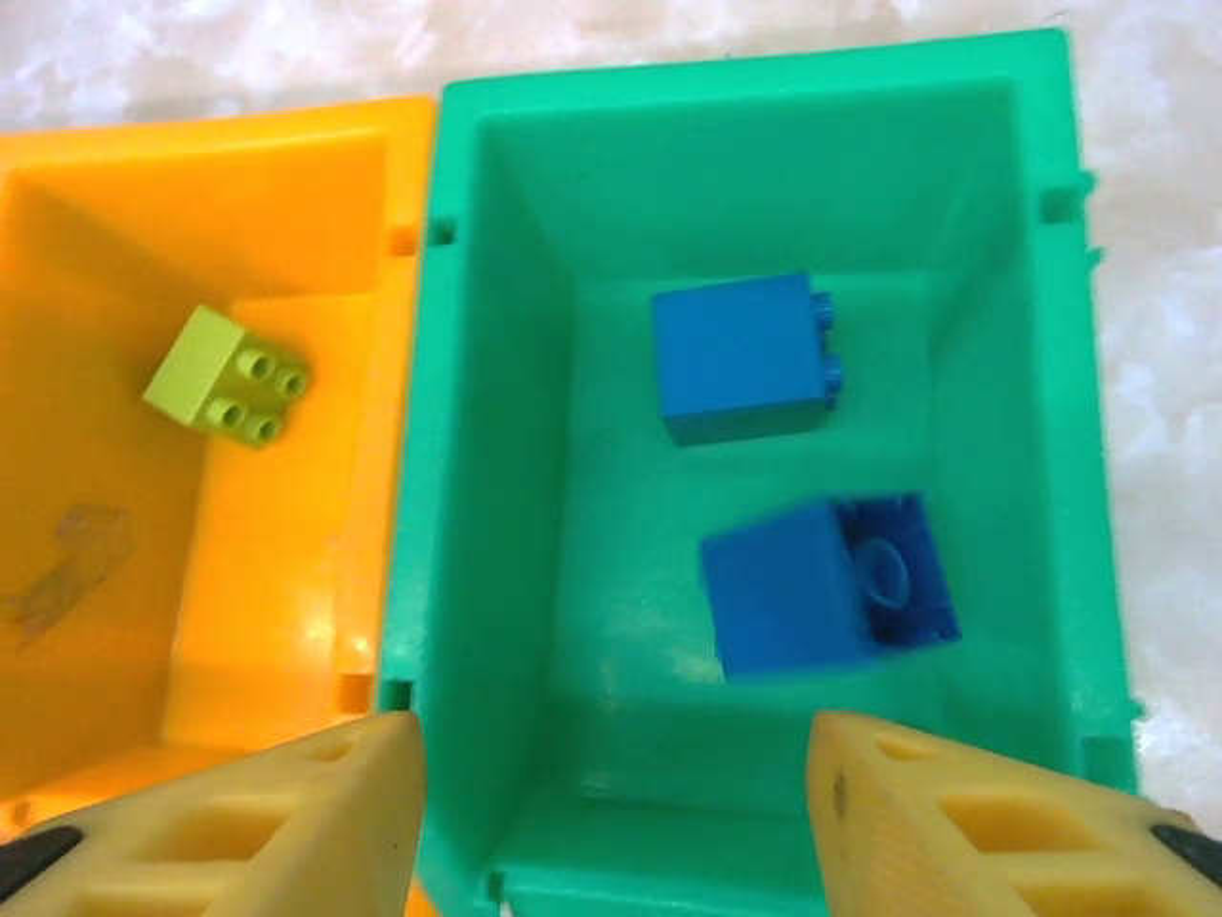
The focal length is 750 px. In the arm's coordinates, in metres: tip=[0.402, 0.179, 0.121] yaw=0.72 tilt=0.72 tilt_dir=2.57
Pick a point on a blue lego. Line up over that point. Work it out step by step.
Blue lego: at (749, 371)
Going straight down, the gripper lands at: (710, 694)
Error right in the picture ≈ 0.016 m
Error up in the picture ≈ 0.074 m
Picture right, in the arm's axes = (cos(yaw), sin(yaw)) = (cos(0.72), sin(0.72)) = (0.752, 0.659)
Picture up, in the arm's axes = (-sin(yaw), cos(yaw)) = (-0.659, 0.752)
Move = error right × picture right + error up × picture up = 0.016 × (0.752, 0.659) + 0.074 × (-0.659, 0.752) = (-0.037, 0.066) m
New position = tip + move = (0.402, 0.179) + (-0.037, 0.066) = (0.365, 0.245) m
Distance to move = √((-0.037)² + 0.066²) = 0.076 m
Lined up to begin with (within 0.02 m)? 0.076 ≥ 0.02, so no
